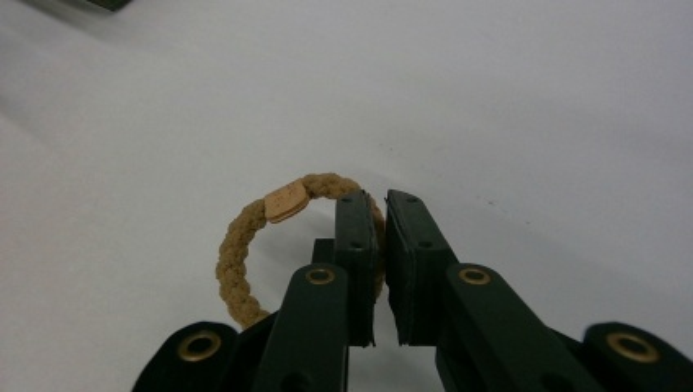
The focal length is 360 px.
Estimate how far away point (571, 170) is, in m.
0.143
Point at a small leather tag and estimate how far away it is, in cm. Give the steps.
Location: (286, 200)
Edges: (265, 212), (306, 191)
Apparent size = √((306 − 265)² + (212 − 191)²) = 46 px
Physical size ≈ 1.3 cm
Depth = focal length × physical size / apparent size = 360 × 1.3 / 46 = 10.2 cm
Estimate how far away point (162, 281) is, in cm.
14.0
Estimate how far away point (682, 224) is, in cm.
12.8
